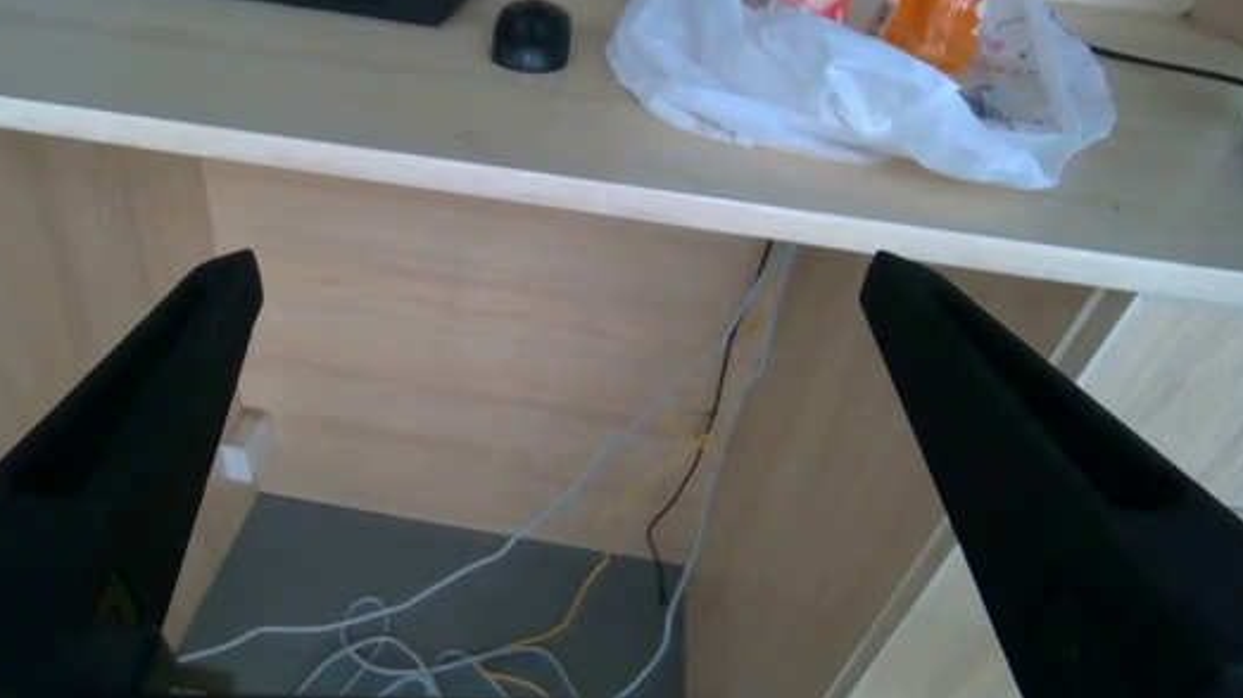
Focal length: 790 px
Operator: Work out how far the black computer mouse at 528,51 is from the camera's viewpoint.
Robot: about 20.0 inches
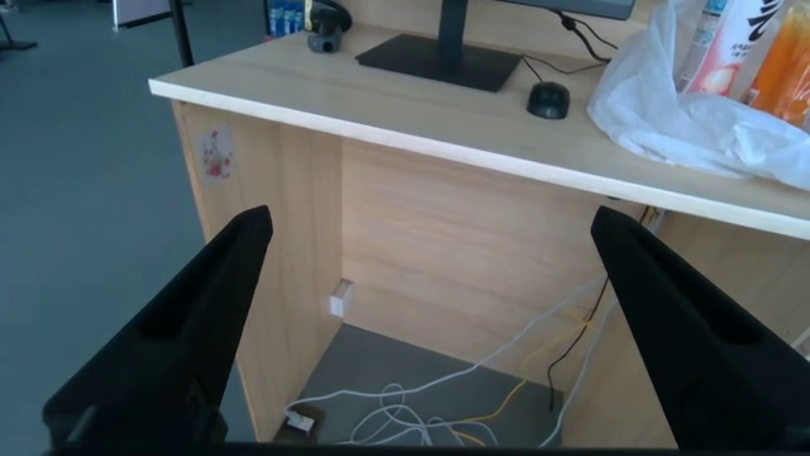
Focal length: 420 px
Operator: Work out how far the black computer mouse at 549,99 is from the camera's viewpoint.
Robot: about 21.0 inches
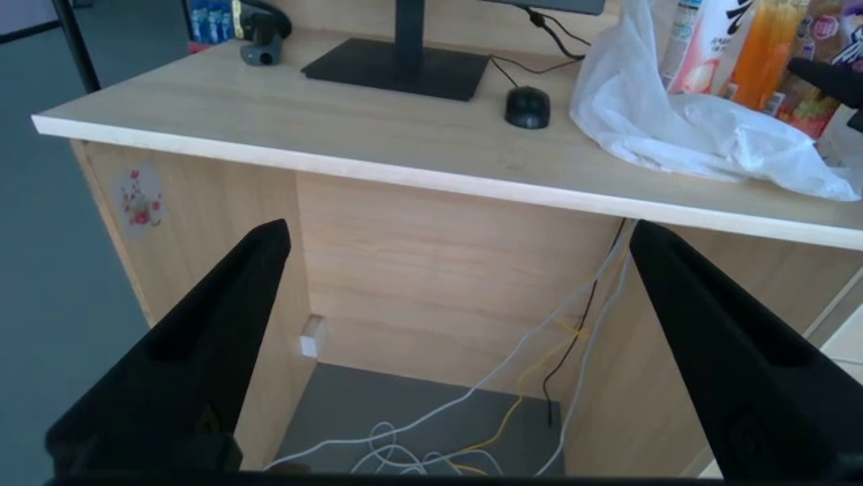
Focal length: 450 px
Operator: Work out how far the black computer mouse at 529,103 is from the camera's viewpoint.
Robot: about 20.1 inches
